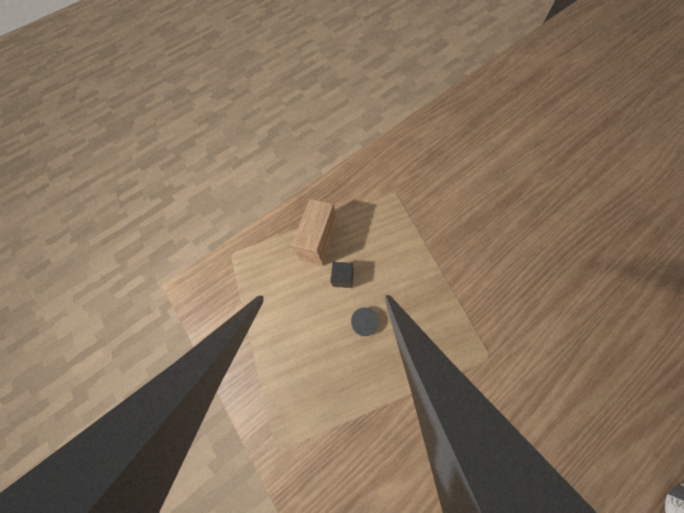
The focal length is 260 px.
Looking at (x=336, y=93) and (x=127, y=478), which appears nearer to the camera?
(x=127, y=478)

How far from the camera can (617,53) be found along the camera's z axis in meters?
0.537

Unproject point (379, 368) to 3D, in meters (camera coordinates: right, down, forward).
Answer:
(0.050, 0.150, 0.349)

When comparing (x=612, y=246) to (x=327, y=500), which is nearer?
(x=327, y=500)

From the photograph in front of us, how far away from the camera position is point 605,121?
18.66 inches

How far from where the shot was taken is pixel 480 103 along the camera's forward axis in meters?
0.517

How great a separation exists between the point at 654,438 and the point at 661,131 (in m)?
0.498

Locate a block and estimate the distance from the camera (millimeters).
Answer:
(315, 232), 368 millimeters

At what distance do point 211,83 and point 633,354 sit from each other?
2667 millimetres

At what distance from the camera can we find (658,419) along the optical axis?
304mm

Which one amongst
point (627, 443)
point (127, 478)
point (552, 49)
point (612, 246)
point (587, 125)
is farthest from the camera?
point (552, 49)

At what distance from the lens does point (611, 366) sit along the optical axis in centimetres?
32.8

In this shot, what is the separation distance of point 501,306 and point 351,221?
256mm

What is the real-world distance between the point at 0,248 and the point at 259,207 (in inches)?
64.31

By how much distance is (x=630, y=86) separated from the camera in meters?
0.500

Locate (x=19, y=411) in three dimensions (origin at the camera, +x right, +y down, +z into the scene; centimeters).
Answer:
(-152.1, 73.3, 122.7)

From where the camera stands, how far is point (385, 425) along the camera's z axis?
325mm

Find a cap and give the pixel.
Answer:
[365,321]

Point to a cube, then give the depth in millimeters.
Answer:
(342, 275), 371 millimeters

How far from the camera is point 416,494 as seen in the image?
0.973 ft
